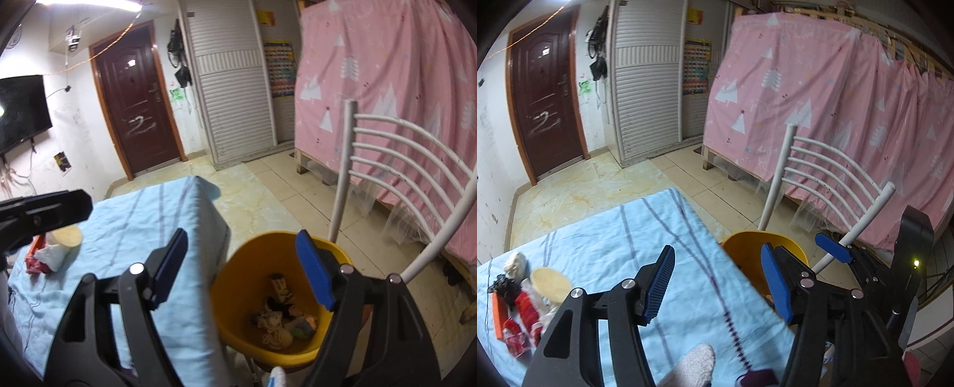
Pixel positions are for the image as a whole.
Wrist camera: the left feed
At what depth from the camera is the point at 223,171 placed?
6.511 feet

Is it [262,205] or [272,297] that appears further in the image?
[262,205]

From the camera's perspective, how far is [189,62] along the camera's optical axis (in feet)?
4.489

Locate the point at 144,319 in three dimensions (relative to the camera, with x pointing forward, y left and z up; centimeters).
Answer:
(4.6, 3.5, -4.7)

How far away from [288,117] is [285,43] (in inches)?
36.58

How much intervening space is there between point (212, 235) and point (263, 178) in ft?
4.828

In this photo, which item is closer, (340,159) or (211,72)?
(340,159)

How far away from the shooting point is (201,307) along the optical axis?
0.137 m

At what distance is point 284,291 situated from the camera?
1.271ft

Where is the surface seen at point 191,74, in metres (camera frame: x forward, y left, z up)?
(1.434, 0.469, 1.059)

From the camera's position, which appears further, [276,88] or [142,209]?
[276,88]

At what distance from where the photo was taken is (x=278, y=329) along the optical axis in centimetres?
30.2

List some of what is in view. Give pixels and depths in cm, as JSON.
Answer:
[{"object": "round yellow plastic bin", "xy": [239, 298], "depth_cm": 34.5}]

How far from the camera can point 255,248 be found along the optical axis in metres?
0.338

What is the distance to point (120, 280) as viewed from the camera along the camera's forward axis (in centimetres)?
6.3

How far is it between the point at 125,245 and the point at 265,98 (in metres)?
1.943

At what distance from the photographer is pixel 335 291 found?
2.51 inches

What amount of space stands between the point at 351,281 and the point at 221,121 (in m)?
1.867
